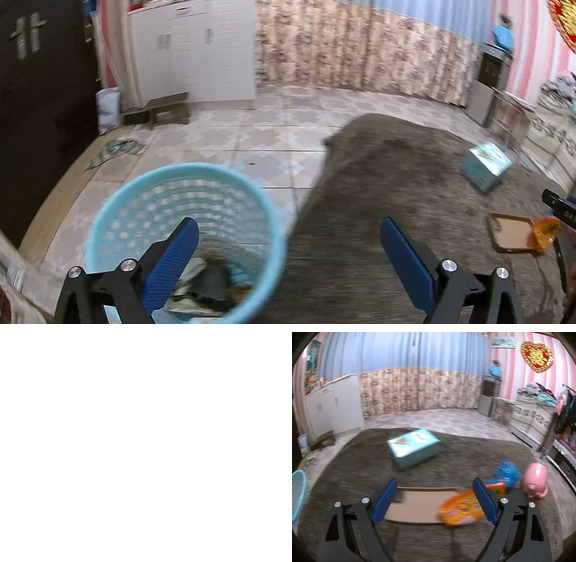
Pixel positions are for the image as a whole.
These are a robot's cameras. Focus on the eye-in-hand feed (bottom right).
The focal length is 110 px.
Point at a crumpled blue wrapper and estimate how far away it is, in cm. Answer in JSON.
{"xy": [508, 473], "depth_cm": 18.9}
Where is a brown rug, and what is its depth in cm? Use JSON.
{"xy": [363, 469], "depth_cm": 23.6}
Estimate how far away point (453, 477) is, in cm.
24.4
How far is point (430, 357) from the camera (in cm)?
162.5
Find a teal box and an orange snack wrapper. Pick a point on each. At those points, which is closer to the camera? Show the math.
Teal box: at (414, 447), depth ≈ 25.3 cm
Orange snack wrapper: at (460, 511), depth ≈ 16.3 cm
Compare the depths: 16.3 < 25.3
Closer to the camera: orange snack wrapper
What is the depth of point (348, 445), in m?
0.305
